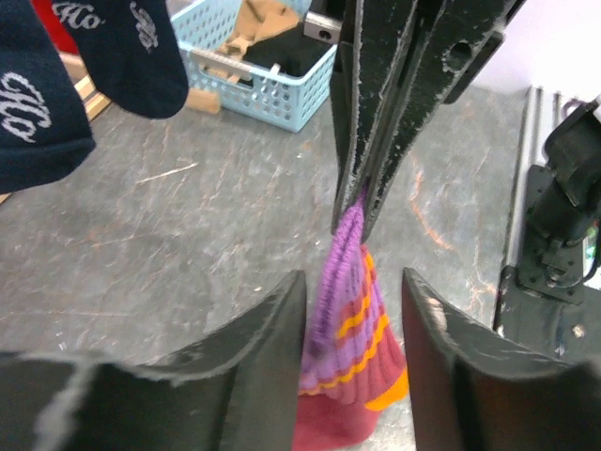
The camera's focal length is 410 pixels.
Q: Suppose the light blue plastic basket near (x=281, y=101) doesn't move. Would the gripper need to move left to come in line with it?
A. Yes
B. No
A: A
Q: Left or right: which lateral move takes the gripper away from the sock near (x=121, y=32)?
A. right
B. left
A: A
Q: Along the camera's depth axis, is the sock closer or farther than the light blue plastic basket near (x=281, y=101)?
A. closer
B. farther
A: A
